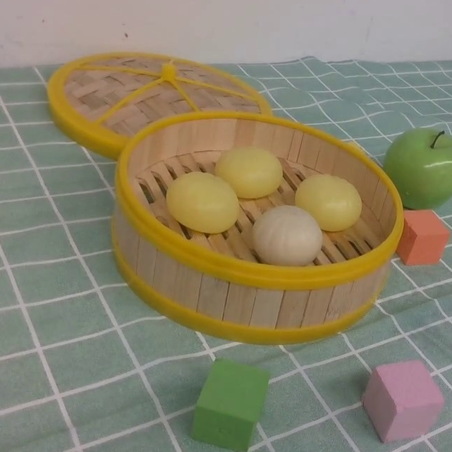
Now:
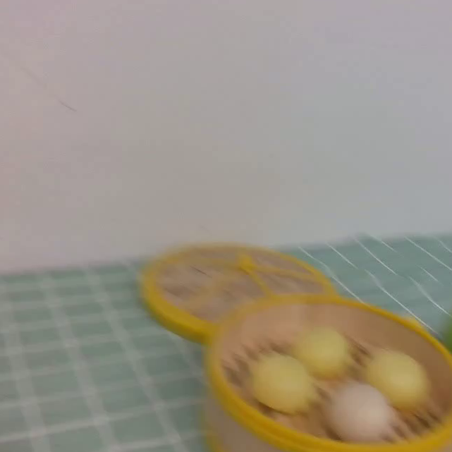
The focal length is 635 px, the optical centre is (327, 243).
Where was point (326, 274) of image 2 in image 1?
[263, 95]
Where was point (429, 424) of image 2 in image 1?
[361, 249]
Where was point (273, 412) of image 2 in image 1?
[191, 232]
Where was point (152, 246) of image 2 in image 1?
[62, 50]
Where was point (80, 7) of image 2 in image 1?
out of view
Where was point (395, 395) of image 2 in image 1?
[328, 219]
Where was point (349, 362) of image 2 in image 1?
[281, 185]
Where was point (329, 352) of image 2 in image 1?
[259, 173]
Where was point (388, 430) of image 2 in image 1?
[318, 253]
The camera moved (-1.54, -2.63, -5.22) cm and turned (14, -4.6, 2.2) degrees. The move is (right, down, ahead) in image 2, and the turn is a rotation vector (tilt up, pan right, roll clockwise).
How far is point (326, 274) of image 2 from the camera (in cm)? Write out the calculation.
In image 1: (263, 95)
Lens distortion: small
Without the rotation = (263, 95) rotated by (-14, 4.6, -2.2) degrees = (313, 255)
Parallax in y = 255 − 274 = -19 px
Pixels from centre = 255 − 243 = 12 px
Depth = (focal length × move down − pixels from centre × move ahead) ÷ parallax = (635 × (-2.63) − 12 × (-5.22)) ÷ (-19) = (-1670.05 − (-62.64)) ÷ (-19) = -1607.41 ÷ (-19) = 84.6 cm
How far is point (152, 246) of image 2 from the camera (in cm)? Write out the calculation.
In image 1: (62, 50)
Lens distortion: small
Without the rotation = (62, 50) rotated by (-14, 4.6, -2.2) degrees = (126, 222)
Parallax in x = 126 − 152 = -26 px
Pixels from centre = 126 − 327 = -201 px
Depth = (focal length × move right − pixels from centre × move ahead) ÷ parallax = (635 × (-1.54) − (-201) × (-5.22)) ÷ (-26) = (-977.9 − 1049.22) ÷ (-26) = -2027.12 ÷ (-26) = 78.0 cm
